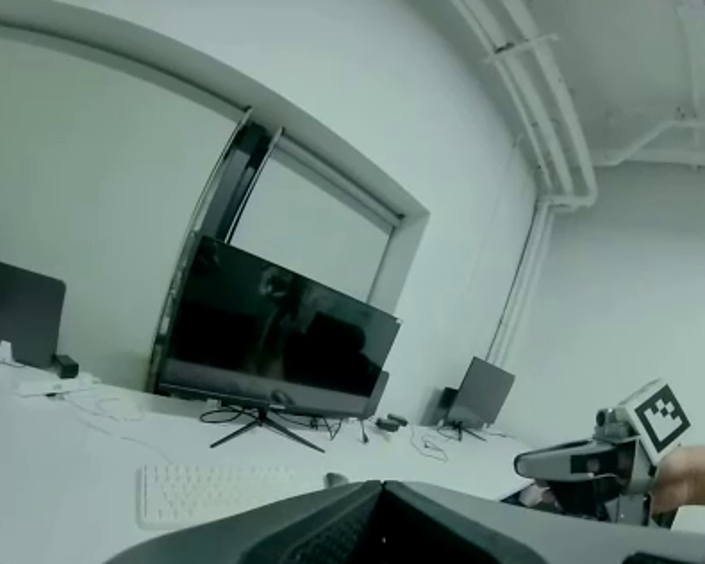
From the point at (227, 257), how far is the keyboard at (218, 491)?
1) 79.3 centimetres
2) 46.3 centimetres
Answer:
2
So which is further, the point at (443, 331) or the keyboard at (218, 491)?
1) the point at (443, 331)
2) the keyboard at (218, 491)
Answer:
1
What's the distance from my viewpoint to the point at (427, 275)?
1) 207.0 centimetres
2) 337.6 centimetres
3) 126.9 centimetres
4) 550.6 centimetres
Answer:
3
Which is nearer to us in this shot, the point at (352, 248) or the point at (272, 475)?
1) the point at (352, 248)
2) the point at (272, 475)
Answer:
2
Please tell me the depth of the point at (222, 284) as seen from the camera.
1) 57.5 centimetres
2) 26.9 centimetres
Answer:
1
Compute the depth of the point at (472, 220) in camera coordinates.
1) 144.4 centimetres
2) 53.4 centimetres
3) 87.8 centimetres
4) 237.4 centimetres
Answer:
1
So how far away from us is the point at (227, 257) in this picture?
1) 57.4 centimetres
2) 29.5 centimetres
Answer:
1
